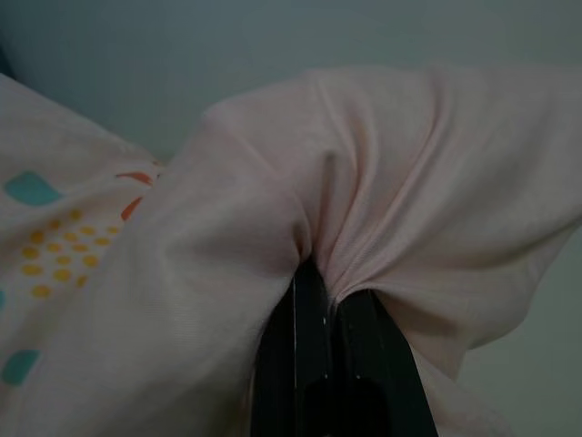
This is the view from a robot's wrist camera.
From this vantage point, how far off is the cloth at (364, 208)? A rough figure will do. 10 cm from the camera.
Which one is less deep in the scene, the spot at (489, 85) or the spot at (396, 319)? The nearer one is the spot at (396, 319).
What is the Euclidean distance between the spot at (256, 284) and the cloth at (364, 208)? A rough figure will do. Estimated: 4 cm.
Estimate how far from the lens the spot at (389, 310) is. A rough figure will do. About 9 cm from the camera.
